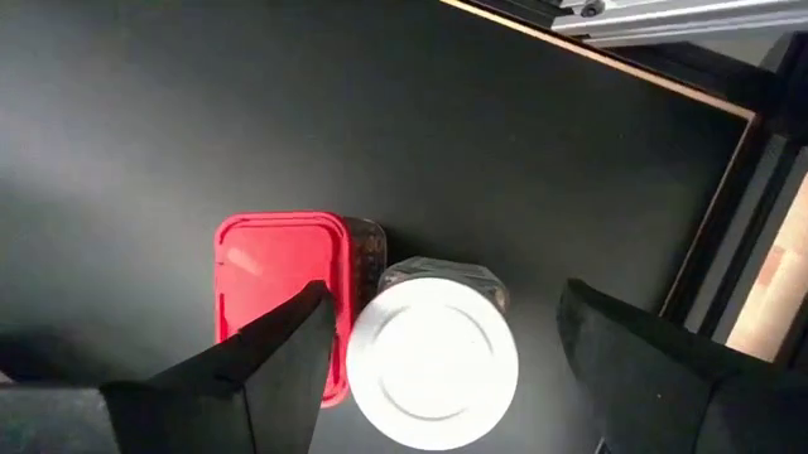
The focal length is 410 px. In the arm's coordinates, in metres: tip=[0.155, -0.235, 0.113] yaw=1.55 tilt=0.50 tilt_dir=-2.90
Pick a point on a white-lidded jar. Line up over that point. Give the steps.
White-lidded jar: pixel (433, 360)
Where the gripper would land: (445, 302)
Offset right in the image ≈ -0.003 m
Offset up in the image ≈ -0.014 m
Image right, in the arm's axes = (cos(yaw), sin(yaw)) = (cos(1.55), sin(1.55)) = (0.021, 1.000)
Image up, in the arm's axes = (-sin(yaw), cos(yaw)) = (-1.000, 0.021)
Move = offset right × image right + offset up × image up = -0.003 × (0.021, 1.000) + (-0.014) × (-1.000, 0.021) = (0.014, -0.003) m
New position = tip + move = (0.155, -0.235) + (0.014, -0.003) = (0.169, -0.238) m
Distance to move = √(0.014² + (-0.003)²) = 0.014 m
Lined up before the move (within 0.02 m)? 0.014 < 0.02, so yes
